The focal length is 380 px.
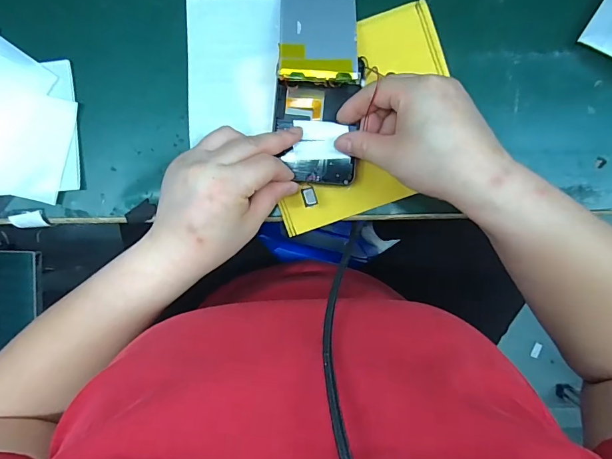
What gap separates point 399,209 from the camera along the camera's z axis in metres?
0.336

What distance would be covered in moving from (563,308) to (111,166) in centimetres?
37.6

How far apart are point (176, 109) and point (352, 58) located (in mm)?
153

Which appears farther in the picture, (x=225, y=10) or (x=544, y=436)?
(x=225, y=10)

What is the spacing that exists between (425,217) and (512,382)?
5.98 inches

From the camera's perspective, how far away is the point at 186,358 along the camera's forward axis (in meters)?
0.224

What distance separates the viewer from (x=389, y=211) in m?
0.335

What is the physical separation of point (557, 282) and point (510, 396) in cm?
10.5

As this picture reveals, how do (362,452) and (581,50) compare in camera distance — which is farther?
(581,50)

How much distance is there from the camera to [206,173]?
255 mm

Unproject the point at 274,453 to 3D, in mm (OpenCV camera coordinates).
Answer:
(-15, 102, 174)

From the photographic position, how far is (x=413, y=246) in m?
0.536

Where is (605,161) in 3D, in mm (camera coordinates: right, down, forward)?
(258, -59, 337)

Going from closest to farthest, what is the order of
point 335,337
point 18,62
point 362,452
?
1. point 362,452
2. point 335,337
3. point 18,62

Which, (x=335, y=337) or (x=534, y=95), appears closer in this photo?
(x=335, y=337)

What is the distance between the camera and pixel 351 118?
1.005ft

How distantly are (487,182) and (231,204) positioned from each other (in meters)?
0.167

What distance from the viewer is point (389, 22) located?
0.323 metres

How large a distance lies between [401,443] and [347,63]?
26.0 centimetres

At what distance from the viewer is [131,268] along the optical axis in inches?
11.26

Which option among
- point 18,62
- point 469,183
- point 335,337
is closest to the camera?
point 335,337

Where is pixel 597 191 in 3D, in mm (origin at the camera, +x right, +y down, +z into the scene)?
(251, -33, 337)

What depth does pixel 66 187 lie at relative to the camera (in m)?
0.321
